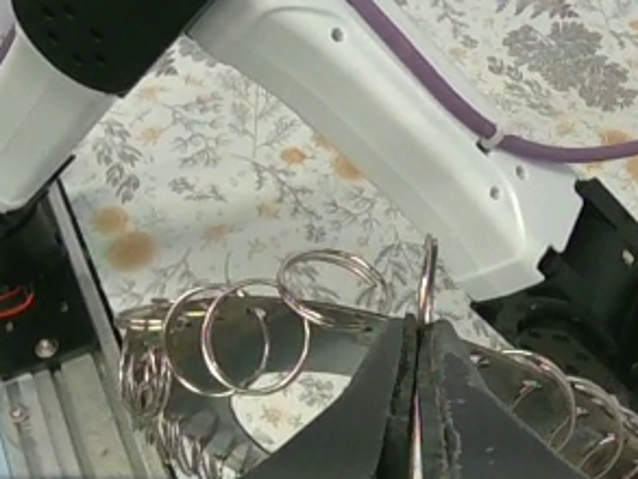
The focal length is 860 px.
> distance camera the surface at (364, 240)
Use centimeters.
69.8 cm
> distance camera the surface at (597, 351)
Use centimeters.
37.3 cm
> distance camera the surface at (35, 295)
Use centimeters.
66.6 cm
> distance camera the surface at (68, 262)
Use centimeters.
69.1 cm
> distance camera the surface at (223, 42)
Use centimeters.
33.6 cm
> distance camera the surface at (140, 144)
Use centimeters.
78.1 cm
